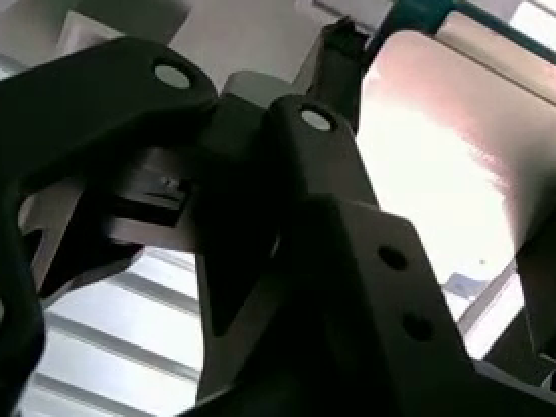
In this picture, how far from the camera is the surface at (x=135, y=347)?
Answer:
Approx. 16.3 in.
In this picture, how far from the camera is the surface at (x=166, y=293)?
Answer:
Approx. 15.3 in.
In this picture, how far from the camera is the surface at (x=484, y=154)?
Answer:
Approx. 5.8 in.
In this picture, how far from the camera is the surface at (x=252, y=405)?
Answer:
Approx. 3.0 in.
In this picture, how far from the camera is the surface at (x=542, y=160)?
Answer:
Approx. 5.7 in.
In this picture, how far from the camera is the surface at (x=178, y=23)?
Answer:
Approx. 11.7 in.
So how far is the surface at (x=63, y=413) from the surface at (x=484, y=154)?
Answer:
Approx. 13.8 in.
